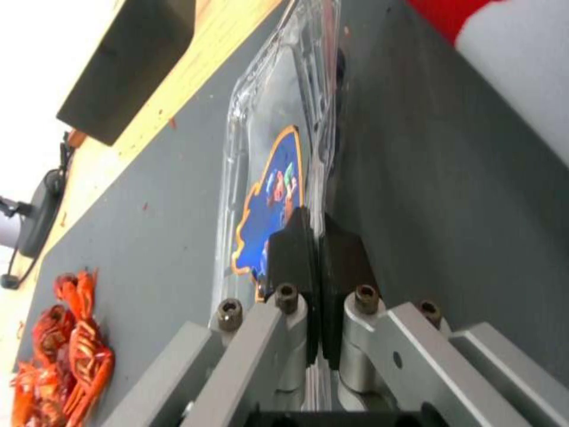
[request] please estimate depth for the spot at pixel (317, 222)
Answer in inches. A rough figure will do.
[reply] 5 inches from the camera.
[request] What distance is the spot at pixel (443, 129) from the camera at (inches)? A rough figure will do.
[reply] Estimated at 6 inches.
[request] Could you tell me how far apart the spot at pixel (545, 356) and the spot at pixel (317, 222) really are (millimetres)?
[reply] About 89 millimetres, straight-line.
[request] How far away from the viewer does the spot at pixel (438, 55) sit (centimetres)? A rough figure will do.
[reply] 16 centimetres.
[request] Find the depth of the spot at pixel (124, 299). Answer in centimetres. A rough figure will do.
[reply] About 31 centimetres from the camera.
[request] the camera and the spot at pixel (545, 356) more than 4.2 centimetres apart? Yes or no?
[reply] Yes
